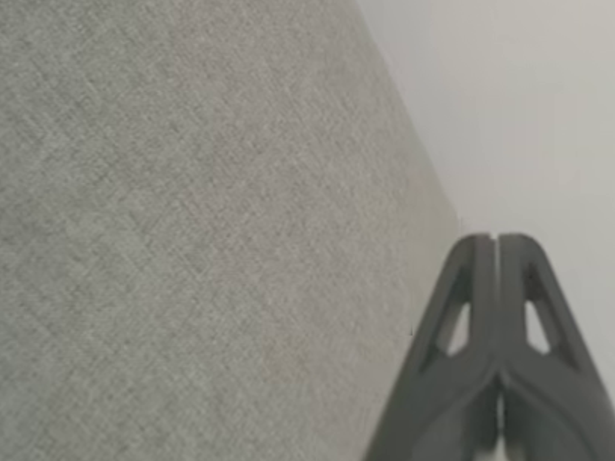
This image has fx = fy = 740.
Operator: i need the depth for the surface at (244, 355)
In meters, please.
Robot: Approx. 0.256 meters.
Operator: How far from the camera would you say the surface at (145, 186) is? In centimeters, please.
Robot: Approx. 23.5 centimeters.
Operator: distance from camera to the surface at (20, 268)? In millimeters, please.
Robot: Approx. 197 millimeters.
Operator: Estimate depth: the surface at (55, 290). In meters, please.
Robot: Approx. 0.205 meters.
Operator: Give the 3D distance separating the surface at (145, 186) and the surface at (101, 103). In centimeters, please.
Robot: Approx. 2.7 centimeters.
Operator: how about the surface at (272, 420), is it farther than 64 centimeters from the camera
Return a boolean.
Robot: False
